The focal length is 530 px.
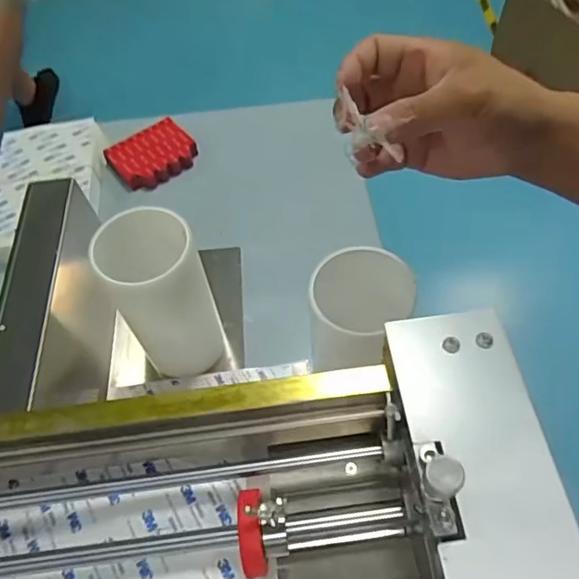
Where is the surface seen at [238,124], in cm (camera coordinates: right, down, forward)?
(-7.0, -22.5, 74.1)

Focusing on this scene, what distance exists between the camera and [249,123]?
0.74 meters

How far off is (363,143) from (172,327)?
27.8cm

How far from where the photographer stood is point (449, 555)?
0.25 metres

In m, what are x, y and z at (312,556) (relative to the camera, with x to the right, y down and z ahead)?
(0.014, 0.163, 0.320)

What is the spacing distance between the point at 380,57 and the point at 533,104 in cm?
9.5

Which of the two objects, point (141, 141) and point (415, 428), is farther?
point (141, 141)

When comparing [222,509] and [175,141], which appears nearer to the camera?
[222,509]

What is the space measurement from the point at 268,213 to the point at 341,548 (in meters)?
0.46

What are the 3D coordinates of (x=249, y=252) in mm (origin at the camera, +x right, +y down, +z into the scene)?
(-51, -48, 685)

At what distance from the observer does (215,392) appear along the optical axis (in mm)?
321

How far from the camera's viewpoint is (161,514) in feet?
1.08

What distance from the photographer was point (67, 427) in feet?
1.04

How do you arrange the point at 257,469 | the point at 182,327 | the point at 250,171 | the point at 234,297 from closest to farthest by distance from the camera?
the point at 257,469 < the point at 182,327 < the point at 234,297 < the point at 250,171

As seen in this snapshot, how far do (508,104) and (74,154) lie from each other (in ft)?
1.97

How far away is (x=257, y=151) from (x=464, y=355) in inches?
19.51

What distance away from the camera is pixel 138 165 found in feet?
2.41

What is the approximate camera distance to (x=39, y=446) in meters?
0.33

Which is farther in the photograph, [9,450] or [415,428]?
[9,450]

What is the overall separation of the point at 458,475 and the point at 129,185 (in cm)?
62.4

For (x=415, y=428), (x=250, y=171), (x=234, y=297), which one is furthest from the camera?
(x=250, y=171)

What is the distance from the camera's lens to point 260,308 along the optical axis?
68.7 centimetres

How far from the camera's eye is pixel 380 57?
331 millimetres
